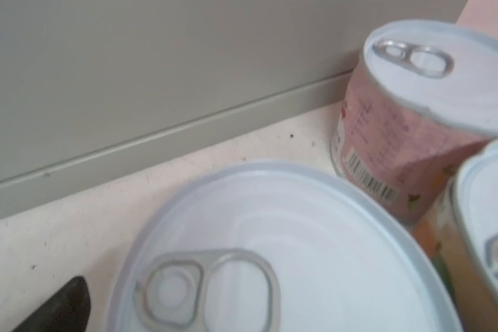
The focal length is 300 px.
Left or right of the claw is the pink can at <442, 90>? right
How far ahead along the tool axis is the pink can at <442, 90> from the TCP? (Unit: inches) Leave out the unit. 2.0
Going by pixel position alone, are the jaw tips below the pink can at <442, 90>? yes
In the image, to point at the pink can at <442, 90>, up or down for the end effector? up
